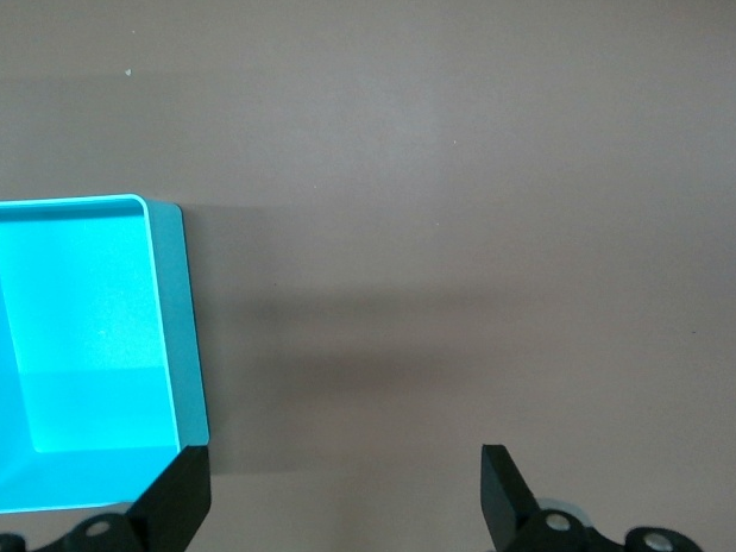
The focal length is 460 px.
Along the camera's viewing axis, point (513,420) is 575 millimetres out.
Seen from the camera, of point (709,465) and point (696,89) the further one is point (709,465).
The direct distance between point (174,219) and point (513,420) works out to 468 millimetres.
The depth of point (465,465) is 586 millimetres.
